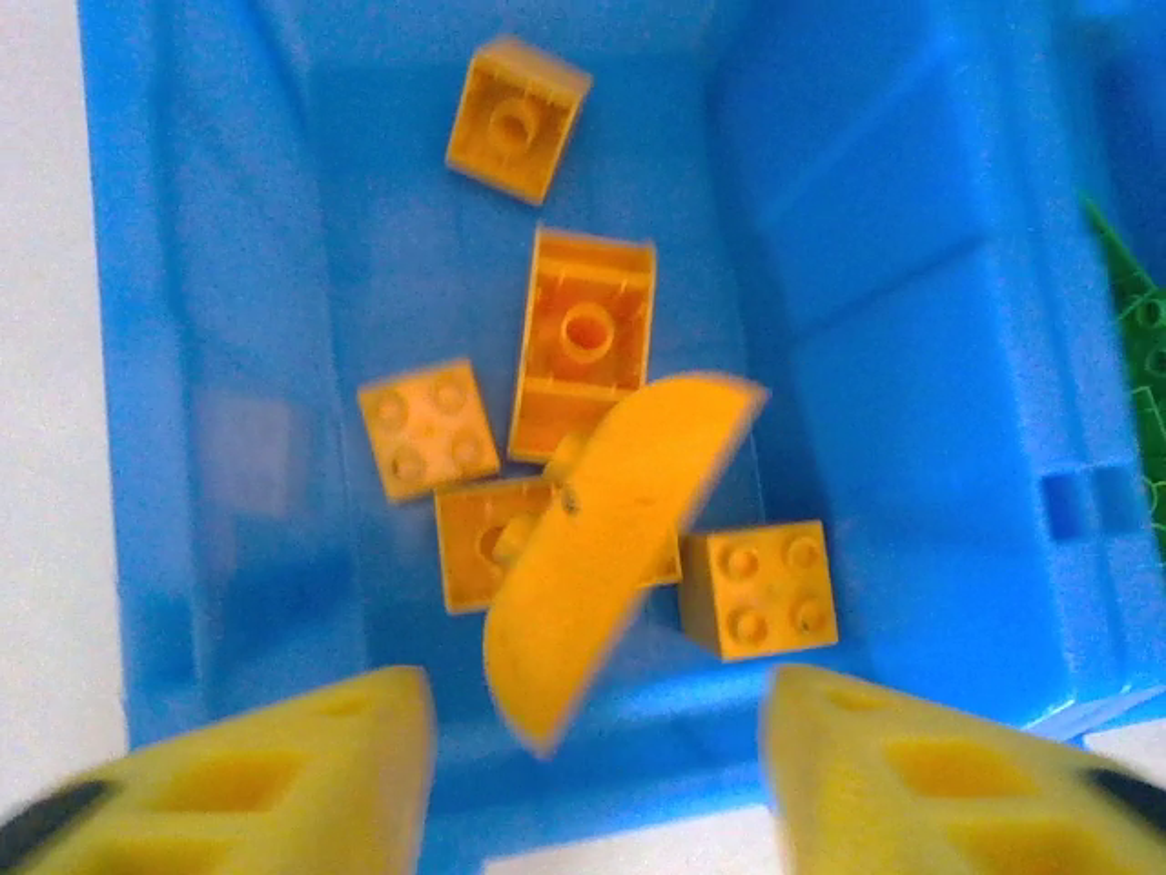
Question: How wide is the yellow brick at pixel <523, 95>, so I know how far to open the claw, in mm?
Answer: I'd say 32 millimeters.

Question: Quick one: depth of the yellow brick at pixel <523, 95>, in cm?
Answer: The camera is 20.2 centimeters from the yellow brick at pixel <523, 95>.

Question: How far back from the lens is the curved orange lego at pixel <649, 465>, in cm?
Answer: It's roughly 11.7 centimeters from the lens.

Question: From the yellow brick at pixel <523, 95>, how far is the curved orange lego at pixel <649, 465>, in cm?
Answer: That's roughly 13.5 centimeters.

